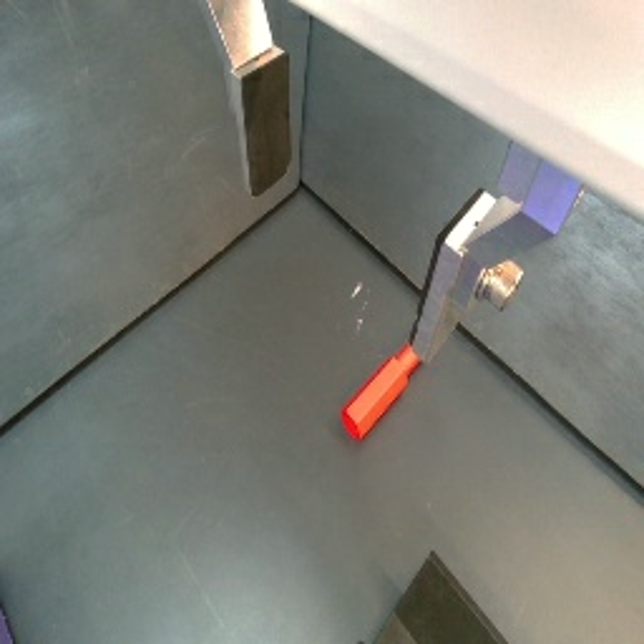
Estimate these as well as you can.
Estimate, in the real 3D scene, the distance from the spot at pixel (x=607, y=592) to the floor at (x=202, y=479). I'd say 11.1 inches.
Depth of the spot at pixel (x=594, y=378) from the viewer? The spot at pixel (x=594, y=378) sits about 11.7 inches away.
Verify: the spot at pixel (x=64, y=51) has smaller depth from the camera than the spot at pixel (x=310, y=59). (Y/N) Y
